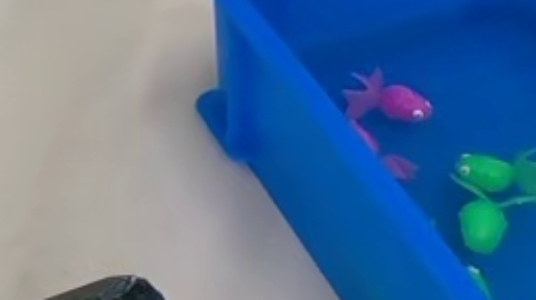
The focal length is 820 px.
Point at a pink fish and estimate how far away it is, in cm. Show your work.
Pixel: (403, 105)
Edge pixels: (345, 93), (422, 97)
Apparent size = √((422 − 345)² + (97 − 93)²) = 77 px
Actual size ≈ 3.4 cm
Depth = focal length × actual size ÷ apparent size = 820 × 3.4 ÷ 77 = 36.2 cm
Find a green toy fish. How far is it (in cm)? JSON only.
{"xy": [486, 173], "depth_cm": 33.8}
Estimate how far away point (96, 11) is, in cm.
42.9
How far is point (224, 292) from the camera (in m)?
0.32
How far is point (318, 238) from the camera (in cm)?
31.5
